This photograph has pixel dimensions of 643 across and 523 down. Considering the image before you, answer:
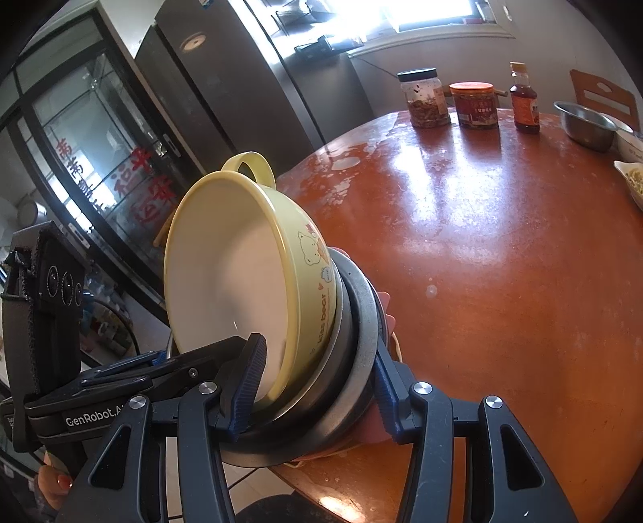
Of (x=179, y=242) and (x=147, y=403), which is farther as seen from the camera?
(x=179, y=242)

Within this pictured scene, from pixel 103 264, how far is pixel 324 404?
5.439 feet

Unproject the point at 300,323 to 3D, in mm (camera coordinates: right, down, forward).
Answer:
(-6, 17, 86)

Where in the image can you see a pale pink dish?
[390,324]

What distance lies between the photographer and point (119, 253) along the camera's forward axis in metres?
1.17

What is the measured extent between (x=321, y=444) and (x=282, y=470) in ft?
0.34

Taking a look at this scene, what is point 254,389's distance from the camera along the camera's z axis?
3.70 inches

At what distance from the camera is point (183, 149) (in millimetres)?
1317

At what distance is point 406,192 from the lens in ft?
1.03

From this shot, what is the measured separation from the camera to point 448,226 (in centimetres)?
24.4

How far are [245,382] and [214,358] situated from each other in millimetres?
46

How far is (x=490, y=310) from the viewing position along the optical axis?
0.17 metres

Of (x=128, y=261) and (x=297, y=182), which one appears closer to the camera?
(x=297, y=182)

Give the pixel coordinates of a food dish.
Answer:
(632,176)

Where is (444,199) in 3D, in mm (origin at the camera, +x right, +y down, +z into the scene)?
(161, -95, 273)

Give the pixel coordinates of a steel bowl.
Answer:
(585, 123)

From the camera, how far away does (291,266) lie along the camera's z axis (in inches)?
3.38

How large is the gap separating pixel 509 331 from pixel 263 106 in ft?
3.43

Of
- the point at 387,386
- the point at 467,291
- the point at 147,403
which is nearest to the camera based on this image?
the point at 147,403

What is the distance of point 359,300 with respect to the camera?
0.410 feet
